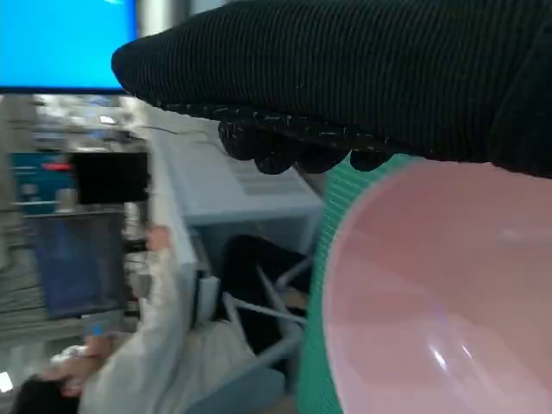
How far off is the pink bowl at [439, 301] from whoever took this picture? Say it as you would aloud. Eight inches.
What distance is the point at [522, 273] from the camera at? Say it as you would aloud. Six inches.
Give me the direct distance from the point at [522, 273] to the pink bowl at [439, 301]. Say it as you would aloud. Two inches.
